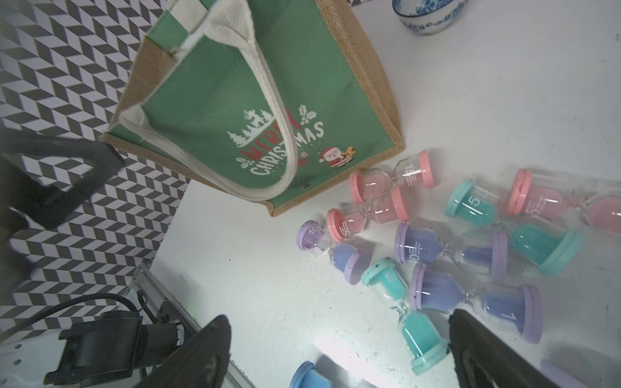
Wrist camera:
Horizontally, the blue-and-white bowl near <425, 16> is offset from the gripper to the right.
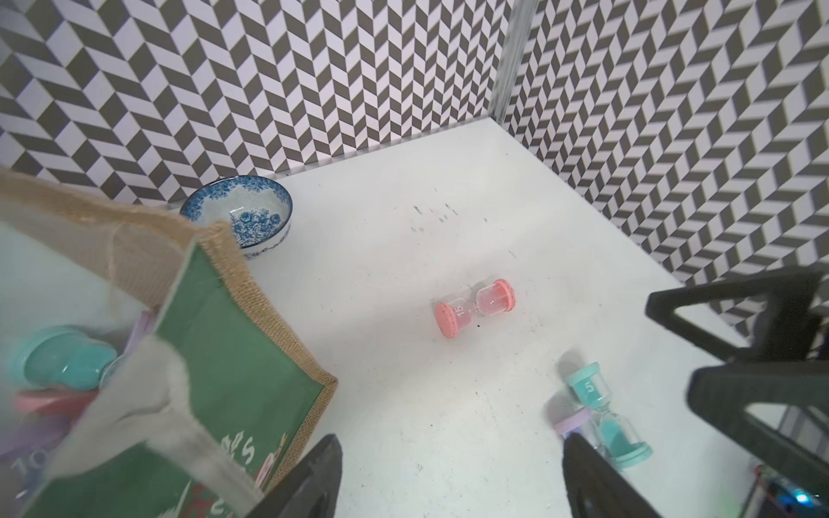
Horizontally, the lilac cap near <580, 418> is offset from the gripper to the right.
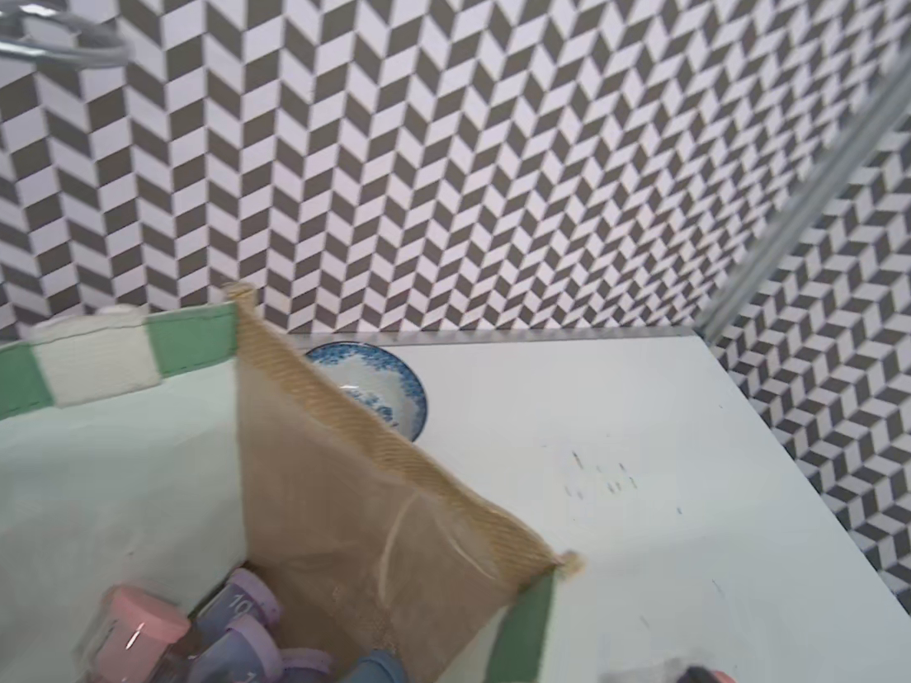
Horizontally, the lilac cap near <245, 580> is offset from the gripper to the left.
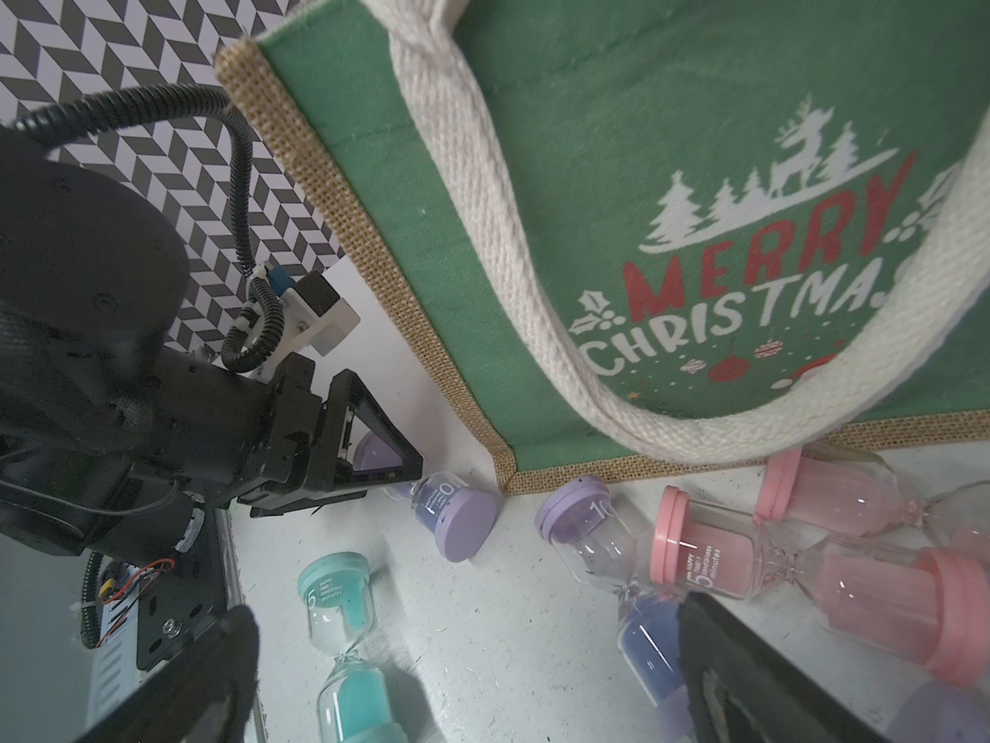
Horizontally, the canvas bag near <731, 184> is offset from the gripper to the right.
